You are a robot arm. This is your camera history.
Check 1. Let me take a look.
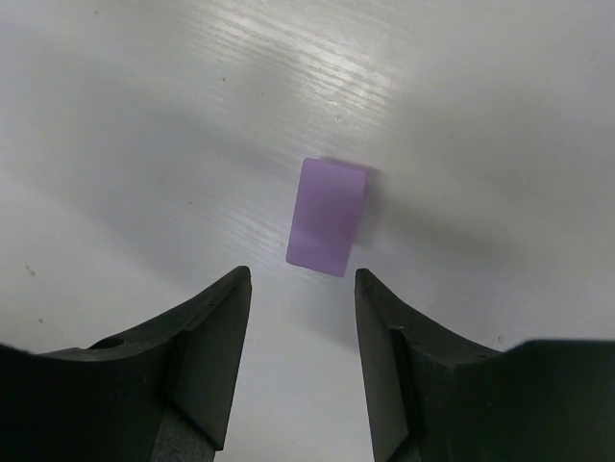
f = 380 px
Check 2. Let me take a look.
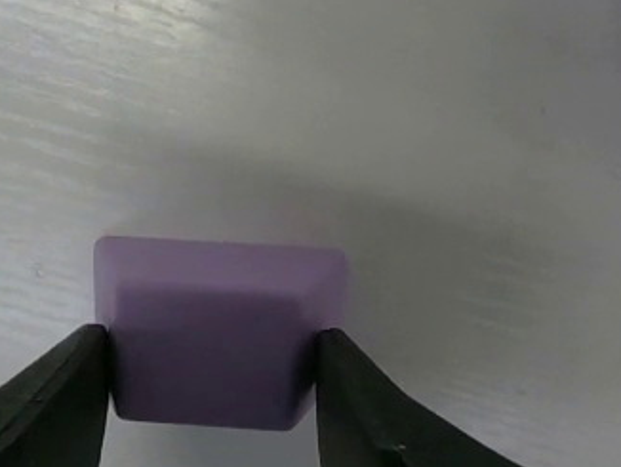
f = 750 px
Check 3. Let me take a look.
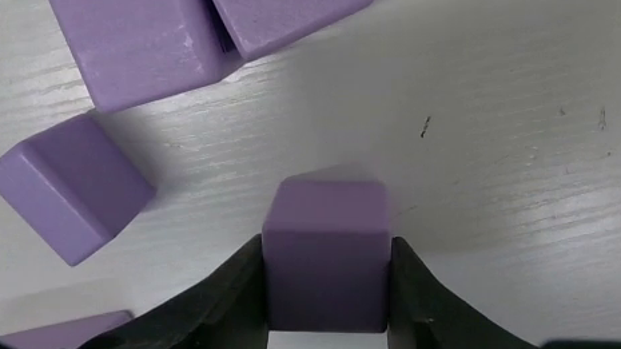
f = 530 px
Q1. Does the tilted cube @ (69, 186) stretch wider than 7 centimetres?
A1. no

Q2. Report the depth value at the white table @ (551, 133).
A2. The depth is 14.0 centimetres.

